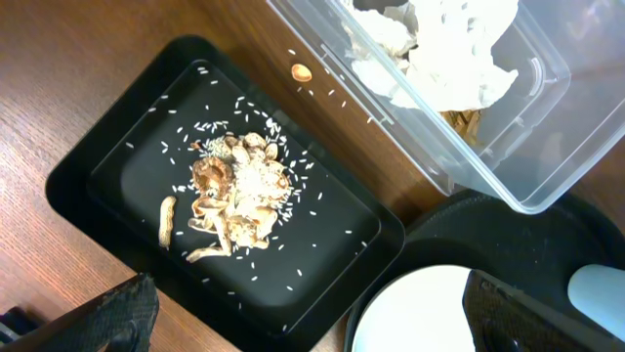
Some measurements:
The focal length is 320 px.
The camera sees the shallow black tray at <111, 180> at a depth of 29.5 centimeters.
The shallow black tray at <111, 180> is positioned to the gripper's left.
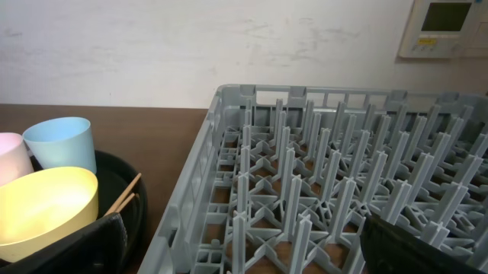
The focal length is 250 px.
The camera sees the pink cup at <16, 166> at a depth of 30.0 centimeters.
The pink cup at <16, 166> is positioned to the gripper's left.
